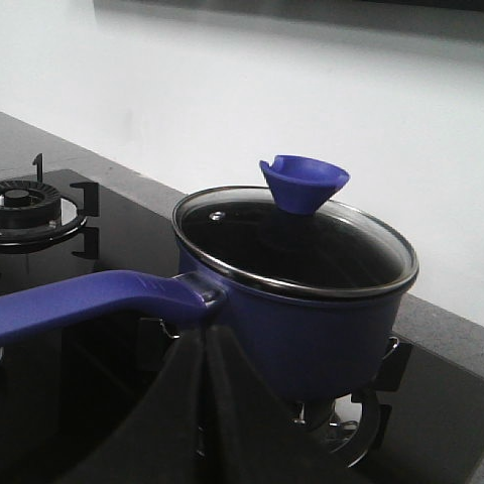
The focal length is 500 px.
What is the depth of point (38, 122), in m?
1.090
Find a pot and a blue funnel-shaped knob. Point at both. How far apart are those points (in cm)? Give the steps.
Pot: pixel (304, 272), depth ~ 30.0 cm
Blue funnel-shaped knob: pixel (301, 182), depth ~ 31.7 cm
Difference in the image plane ~ 5.7 cm
Depth difference = 31.7 - 30.0 = 1.7 cm
Straight-line distance = sqrt(difference in the image plane**2 + depth difference**2) = sqrt(5.7**2 + 1.7**2) = 5.9 cm
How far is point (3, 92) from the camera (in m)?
1.166
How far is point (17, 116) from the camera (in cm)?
114.9
